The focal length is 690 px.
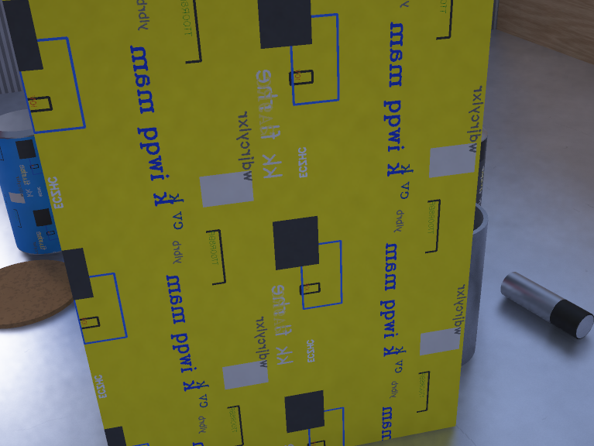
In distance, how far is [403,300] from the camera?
376 millimetres

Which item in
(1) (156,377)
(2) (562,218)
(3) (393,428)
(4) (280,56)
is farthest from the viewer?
(2) (562,218)

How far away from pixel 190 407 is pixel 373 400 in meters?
0.106

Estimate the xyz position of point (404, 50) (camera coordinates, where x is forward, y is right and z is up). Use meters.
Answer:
(0.310, 0.048, 0.077)

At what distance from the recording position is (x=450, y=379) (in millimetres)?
411

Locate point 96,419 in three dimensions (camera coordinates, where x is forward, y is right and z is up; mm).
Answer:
(450, -130, -127)

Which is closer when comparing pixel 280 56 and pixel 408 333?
pixel 280 56

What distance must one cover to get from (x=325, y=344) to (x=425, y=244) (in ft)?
0.255

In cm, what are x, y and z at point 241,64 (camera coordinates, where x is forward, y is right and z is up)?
(29.8, -2.4, 6.8)

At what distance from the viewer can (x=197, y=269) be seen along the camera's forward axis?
340mm

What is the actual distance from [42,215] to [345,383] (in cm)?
34.9

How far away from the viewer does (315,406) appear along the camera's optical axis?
0.398 metres

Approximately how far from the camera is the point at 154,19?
0.282 meters

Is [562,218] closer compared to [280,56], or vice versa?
[280,56]

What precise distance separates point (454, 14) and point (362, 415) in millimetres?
232

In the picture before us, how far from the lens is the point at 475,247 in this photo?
43.6 cm

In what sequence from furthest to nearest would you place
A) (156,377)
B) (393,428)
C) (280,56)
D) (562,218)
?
(562,218) → (393,428) → (156,377) → (280,56)

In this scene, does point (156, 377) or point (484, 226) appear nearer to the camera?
point (156, 377)

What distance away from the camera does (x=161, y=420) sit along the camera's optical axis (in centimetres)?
38.0

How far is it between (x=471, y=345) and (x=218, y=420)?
0.190 m

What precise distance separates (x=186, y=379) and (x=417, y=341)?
13.0 cm

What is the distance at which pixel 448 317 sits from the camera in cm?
38.8

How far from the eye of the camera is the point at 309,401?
395mm
